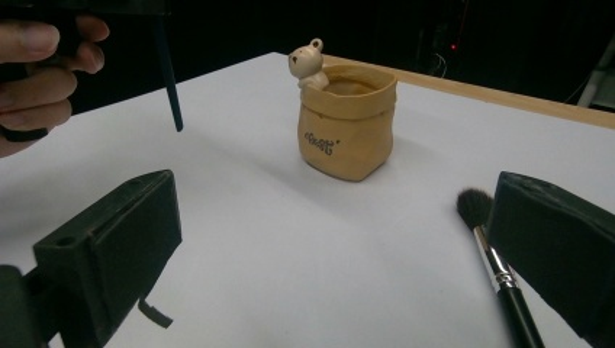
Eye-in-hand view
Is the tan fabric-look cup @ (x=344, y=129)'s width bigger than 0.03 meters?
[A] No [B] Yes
B
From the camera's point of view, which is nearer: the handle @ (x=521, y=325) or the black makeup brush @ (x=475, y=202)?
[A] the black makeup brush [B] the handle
B
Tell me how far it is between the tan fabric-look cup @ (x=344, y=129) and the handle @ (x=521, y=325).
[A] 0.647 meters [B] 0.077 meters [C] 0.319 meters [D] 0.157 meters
D
